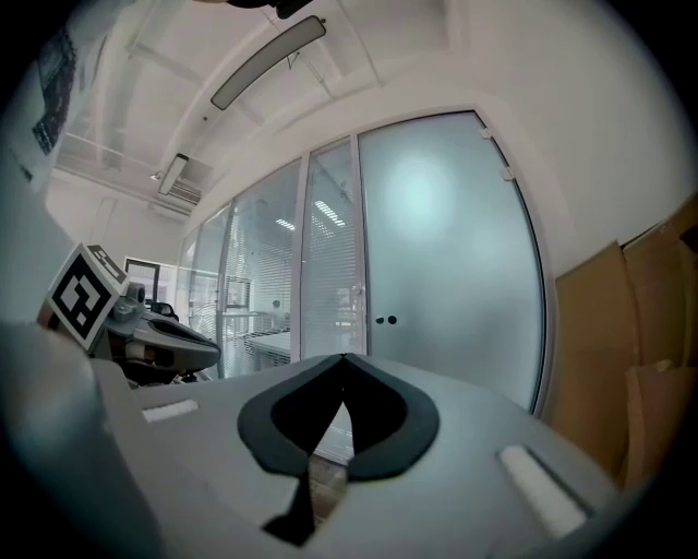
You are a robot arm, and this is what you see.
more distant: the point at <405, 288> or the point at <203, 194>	The point at <203, 194>.
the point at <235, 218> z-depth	1.50 metres.
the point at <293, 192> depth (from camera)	1.14 metres.
